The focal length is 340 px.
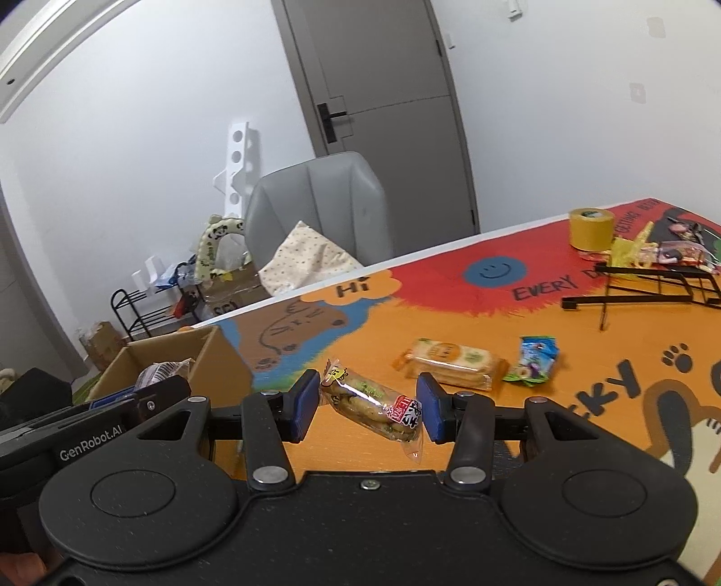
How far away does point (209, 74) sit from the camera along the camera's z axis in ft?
4.661

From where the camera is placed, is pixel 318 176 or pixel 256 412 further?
pixel 318 176

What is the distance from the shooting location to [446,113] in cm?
170.5

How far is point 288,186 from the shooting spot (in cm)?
103.7

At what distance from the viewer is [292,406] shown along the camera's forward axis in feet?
0.325

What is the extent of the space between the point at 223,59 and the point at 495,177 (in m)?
1.636

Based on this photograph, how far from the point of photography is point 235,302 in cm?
173.5

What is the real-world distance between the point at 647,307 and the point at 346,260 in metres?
0.841

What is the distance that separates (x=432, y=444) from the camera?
258 mm

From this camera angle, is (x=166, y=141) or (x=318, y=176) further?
(x=166, y=141)

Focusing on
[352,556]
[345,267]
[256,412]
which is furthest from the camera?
[345,267]

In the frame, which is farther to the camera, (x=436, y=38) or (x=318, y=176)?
(x=436, y=38)

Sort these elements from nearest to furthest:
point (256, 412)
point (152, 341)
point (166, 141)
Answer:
point (256, 412) → point (152, 341) → point (166, 141)

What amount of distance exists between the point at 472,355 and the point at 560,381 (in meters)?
0.090

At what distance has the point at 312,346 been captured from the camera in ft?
1.382

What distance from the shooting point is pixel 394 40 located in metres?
1.470

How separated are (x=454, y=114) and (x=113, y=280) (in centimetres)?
248.8

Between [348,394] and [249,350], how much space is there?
1.184 feet

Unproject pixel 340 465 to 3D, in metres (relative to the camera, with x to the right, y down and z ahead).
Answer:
(-0.026, 0.142, 0.261)

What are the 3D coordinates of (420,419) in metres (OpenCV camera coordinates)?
(0.019, 0.045, 0.120)

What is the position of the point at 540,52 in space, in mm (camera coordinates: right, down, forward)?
(574, -829, 809)

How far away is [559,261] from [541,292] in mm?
92

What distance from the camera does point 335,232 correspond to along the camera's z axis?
1.076 metres
